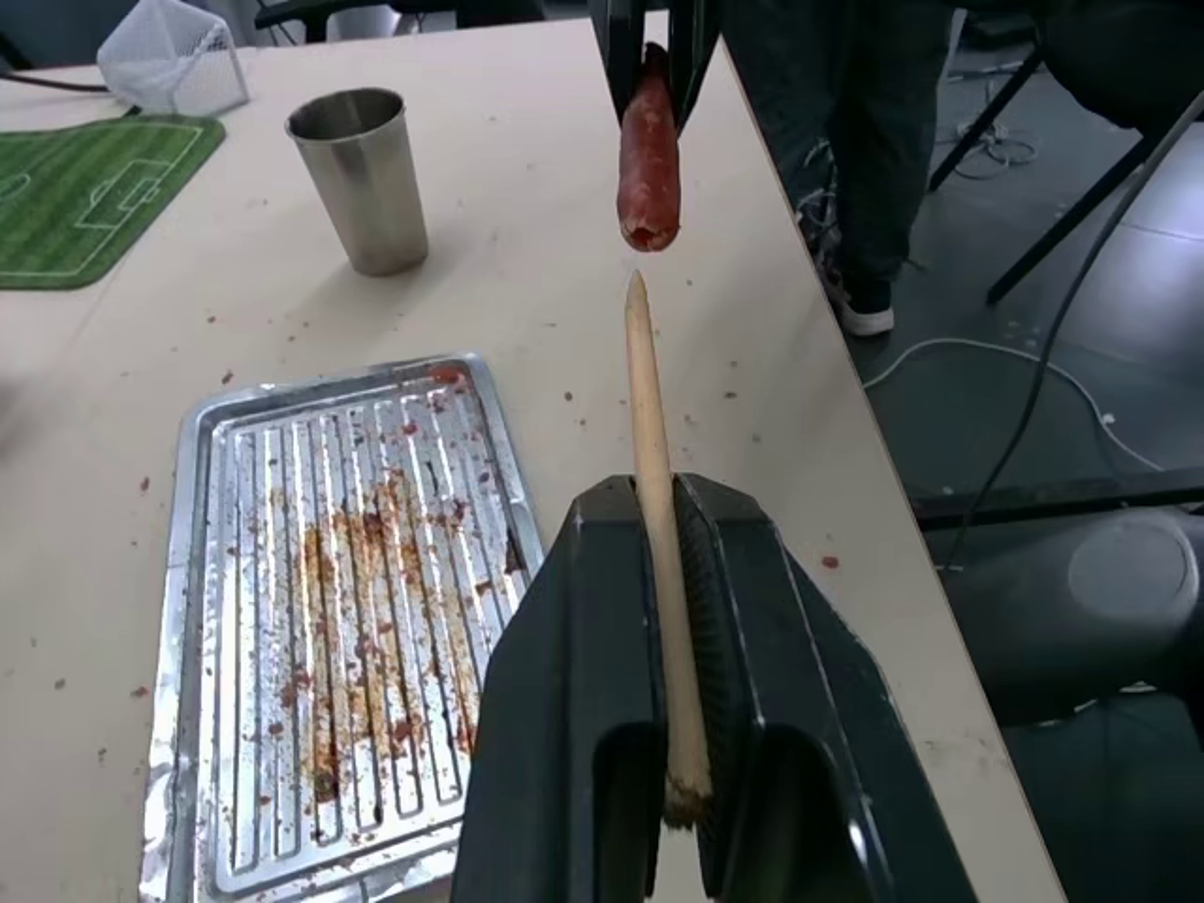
Input: How far away from the viewer does the cup sit? Report lengths in centimeters. Tell me briefly.
Output: I'd estimate 37.7 cm.
Input: Looking at this picture, how long is the cup? Report lengths in centimeters. Tell me briefly.
Output: About 9.9 cm, I think.
Input: Give the depth of the skewer relative to the camera. Report lengths in centimeters. Tell me briefly.
Output: It's about 9.6 cm away.
Input: how wide would u say the cup is
Report lengths in centimeters. Tell me briefly.
Output: 5.1 cm or so.
